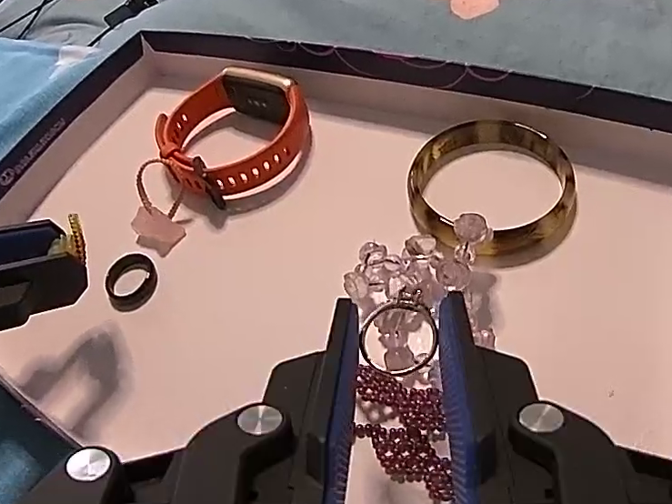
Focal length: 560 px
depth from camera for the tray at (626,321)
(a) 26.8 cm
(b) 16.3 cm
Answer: (b)
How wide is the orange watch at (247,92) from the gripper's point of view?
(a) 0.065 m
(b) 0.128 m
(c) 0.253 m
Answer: (a)
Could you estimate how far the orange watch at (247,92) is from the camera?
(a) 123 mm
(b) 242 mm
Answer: (b)
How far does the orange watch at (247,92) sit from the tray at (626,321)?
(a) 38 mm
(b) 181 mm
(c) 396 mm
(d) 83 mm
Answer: (b)
